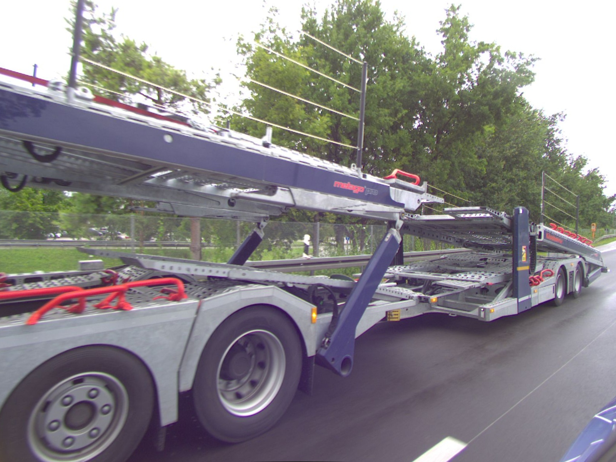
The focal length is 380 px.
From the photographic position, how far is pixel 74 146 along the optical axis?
6.56ft

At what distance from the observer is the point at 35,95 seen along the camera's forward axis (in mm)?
1836

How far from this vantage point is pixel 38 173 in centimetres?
382

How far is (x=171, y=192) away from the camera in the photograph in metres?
4.77

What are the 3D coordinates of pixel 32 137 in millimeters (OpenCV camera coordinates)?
(-1434, -468, 1957)

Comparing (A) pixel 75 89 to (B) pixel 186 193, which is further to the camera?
(B) pixel 186 193

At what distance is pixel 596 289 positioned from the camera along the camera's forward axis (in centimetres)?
947

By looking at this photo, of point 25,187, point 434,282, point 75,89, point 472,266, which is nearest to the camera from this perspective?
point 75,89

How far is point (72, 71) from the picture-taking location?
1.96 meters

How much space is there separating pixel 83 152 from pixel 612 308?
356 inches

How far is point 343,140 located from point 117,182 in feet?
8.71

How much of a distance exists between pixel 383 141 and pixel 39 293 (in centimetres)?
345

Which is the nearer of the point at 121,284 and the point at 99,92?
the point at 99,92

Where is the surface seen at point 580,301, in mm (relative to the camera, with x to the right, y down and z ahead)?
(5675, 1407, 8106)

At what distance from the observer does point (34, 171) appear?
3.82 m

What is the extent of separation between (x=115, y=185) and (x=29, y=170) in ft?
2.71

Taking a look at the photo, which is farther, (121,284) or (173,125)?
(121,284)

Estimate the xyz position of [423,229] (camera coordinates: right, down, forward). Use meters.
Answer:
(2.56, -0.04, 8.54)

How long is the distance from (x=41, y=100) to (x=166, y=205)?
297 centimetres

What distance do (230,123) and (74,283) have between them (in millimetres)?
2320

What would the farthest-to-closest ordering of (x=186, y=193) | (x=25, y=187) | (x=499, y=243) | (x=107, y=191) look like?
1. (x=499, y=243)
2. (x=186, y=193)
3. (x=107, y=191)
4. (x=25, y=187)

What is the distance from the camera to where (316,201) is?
314cm

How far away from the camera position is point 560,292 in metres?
7.69
